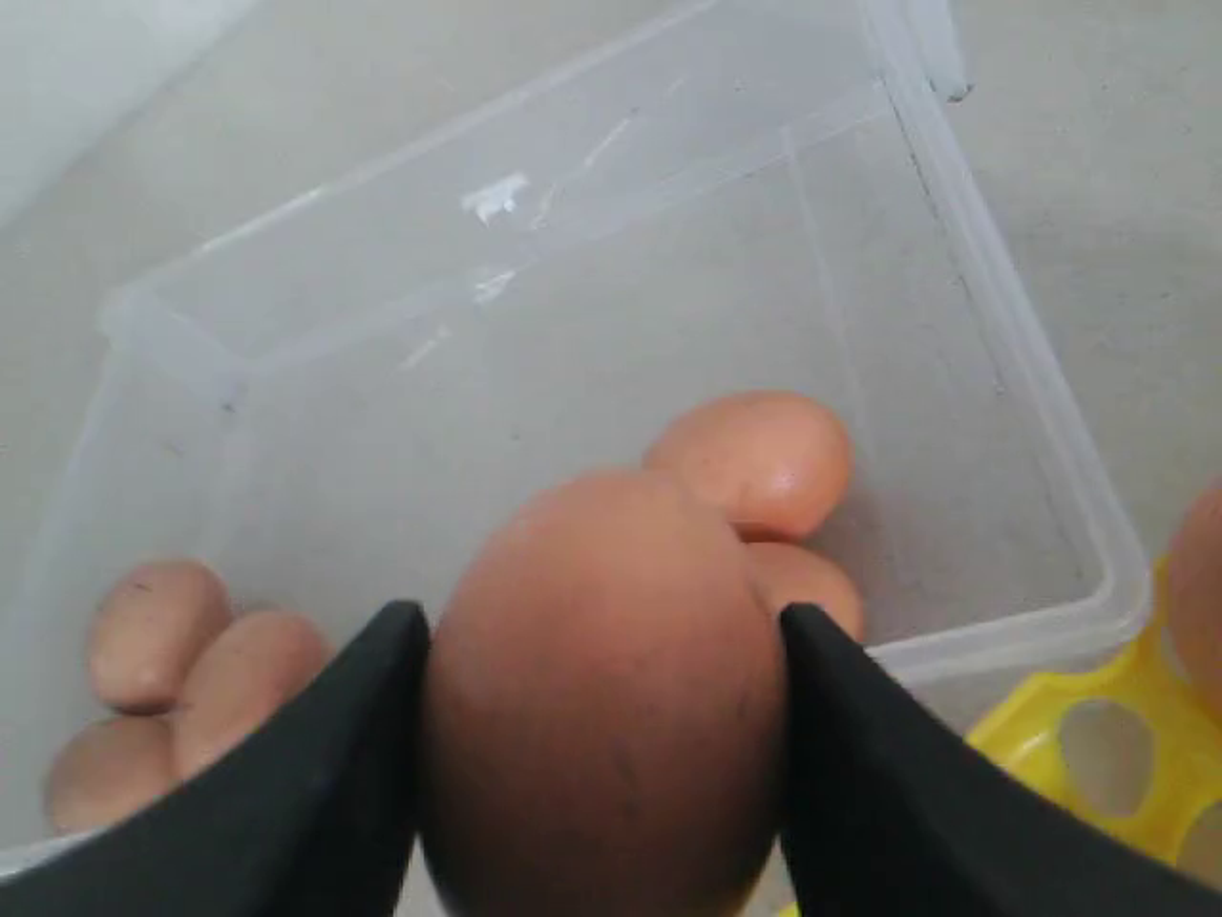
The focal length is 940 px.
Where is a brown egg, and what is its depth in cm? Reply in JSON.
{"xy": [604, 744], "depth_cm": 9.1}
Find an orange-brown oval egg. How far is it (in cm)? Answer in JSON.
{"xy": [791, 574], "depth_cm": 21.6}
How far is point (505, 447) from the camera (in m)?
0.342
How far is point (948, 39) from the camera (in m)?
0.360
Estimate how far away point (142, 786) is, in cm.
27.1
